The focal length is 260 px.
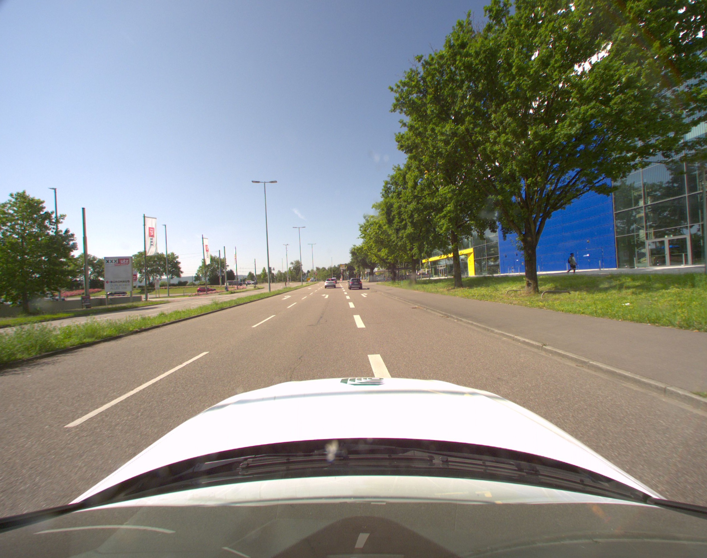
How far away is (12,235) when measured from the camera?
22429 millimetres

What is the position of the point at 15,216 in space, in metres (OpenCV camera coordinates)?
(-28.27, -4.97, 21.83)

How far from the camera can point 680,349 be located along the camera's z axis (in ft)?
14.4

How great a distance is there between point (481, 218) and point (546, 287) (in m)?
5.63

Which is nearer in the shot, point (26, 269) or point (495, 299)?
point (495, 299)

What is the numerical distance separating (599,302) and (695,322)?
2.88 m

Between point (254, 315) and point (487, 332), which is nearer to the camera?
point (487, 332)

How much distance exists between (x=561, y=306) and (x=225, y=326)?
1133cm

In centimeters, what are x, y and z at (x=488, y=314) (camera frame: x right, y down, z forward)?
(447, 125, 909)

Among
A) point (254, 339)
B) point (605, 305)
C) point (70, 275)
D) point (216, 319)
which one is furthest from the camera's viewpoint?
point (70, 275)

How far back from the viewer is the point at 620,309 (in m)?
7.11

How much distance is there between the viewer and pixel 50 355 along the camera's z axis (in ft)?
19.2

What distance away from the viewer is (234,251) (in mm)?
66393

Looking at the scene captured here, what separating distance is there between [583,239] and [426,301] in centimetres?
2434

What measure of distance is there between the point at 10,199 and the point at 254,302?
22.0m

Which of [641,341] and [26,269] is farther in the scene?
[26,269]

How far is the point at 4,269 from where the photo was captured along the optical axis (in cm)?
2048

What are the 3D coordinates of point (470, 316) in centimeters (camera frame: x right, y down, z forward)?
(367, 126, 869)

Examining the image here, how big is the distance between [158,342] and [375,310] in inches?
315

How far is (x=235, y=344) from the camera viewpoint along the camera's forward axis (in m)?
6.40

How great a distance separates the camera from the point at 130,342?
6924 mm

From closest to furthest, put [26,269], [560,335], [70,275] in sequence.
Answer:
[560,335] < [26,269] < [70,275]

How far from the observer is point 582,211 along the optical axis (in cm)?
2753
